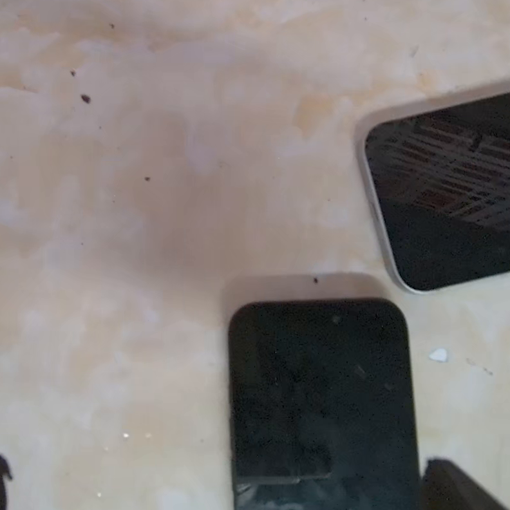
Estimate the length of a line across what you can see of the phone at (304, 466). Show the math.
Actual span: about 7.2 cm
Edges: (233, 470), (418, 462)
Span in pixels = sqrt((418 - 233)^2 + (470 - 462)^2) = 185 px
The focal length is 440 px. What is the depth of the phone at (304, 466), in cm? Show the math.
Distance from the camera = focal length * actual span / span in pixels = 440 * 7.2 / 185 = 17.1 cm
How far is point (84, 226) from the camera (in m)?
0.191
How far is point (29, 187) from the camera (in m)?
0.194
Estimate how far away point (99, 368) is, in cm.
18.3
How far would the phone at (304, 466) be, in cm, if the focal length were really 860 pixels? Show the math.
Distance from the camera = focal length * actual span / span in pixels = 860 * 7.2 / 185 = 33.5 cm
